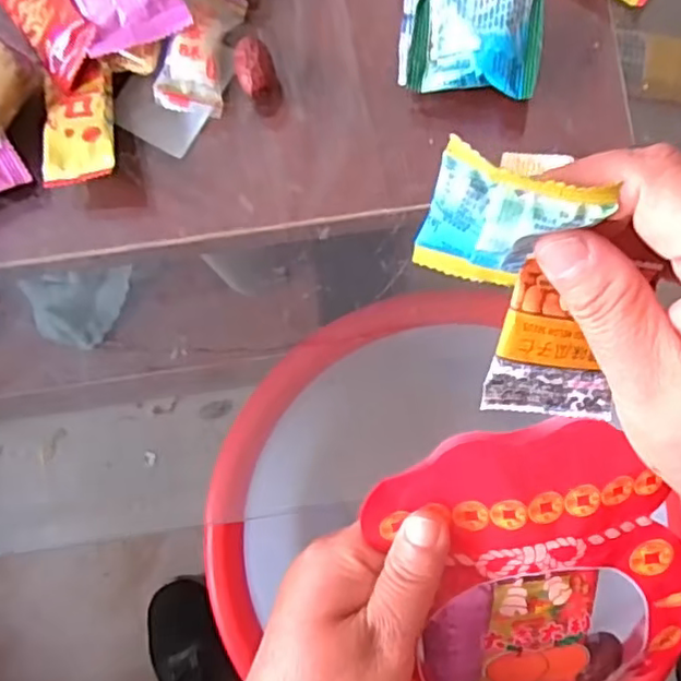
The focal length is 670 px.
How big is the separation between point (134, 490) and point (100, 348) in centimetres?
19.4

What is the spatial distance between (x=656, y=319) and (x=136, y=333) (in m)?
0.61

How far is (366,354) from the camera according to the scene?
0.55 metres

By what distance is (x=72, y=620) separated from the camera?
30.40 inches

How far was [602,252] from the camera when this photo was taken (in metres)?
0.19

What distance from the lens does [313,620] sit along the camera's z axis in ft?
0.79

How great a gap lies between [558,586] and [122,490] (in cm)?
65.7

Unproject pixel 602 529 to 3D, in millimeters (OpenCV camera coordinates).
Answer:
(106, 77, 250)

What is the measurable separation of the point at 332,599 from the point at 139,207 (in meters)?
0.21

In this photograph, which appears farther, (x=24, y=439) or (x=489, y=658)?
(x=24, y=439)

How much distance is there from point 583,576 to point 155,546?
617 mm

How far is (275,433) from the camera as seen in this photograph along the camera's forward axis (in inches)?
20.75

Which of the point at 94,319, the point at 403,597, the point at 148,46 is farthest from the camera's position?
the point at 94,319

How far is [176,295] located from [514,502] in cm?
52.1

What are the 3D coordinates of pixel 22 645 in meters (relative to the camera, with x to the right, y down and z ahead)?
(-0.351, 0.348, 0.772)

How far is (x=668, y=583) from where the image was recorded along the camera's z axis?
0.27m

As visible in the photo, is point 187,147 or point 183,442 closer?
point 187,147

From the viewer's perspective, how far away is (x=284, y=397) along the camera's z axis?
525 millimetres

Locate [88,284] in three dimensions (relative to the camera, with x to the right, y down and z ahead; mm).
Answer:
(-227, -44, 686)

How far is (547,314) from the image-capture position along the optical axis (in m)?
0.21

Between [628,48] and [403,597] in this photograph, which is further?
[628,48]

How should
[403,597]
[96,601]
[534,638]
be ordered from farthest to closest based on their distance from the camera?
[96,601] > [534,638] > [403,597]

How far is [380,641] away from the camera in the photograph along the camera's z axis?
0.24 m
